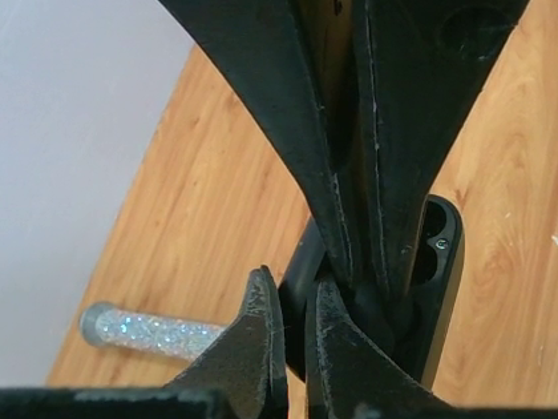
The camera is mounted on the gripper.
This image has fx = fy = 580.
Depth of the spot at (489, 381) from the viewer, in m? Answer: Roughly 0.391m.
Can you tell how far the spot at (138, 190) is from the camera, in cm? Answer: Roughly 79.7cm.
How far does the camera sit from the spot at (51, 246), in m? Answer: Roughly 0.738m.
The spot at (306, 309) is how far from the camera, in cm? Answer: Roughly 11.6cm.
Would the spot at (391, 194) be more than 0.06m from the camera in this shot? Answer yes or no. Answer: Yes.
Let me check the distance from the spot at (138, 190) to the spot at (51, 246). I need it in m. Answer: Roughly 0.134m.
